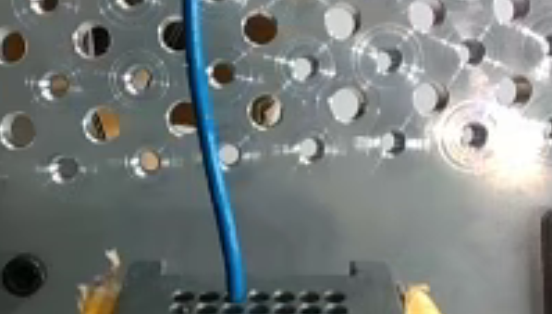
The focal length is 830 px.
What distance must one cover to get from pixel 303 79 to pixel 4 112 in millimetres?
72

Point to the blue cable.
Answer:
(201,84)

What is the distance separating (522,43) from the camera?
0.677ft

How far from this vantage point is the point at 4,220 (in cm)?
20.0

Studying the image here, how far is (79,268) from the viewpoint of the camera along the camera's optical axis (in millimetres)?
202

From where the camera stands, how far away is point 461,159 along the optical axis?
0.21 metres

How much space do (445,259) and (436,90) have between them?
0.04 metres

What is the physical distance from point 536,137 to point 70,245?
0.12m

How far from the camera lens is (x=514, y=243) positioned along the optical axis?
210 mm

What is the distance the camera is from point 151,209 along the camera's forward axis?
20.3cm

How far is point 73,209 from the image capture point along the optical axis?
0.660ft

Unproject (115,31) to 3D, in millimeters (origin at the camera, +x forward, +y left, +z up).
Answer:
(199, 38, 30)

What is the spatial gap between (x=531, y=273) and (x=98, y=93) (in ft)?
0.38

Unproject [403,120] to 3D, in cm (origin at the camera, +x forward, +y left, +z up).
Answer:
(20.6, -3.1, 0.9)

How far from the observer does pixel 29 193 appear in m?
0.20
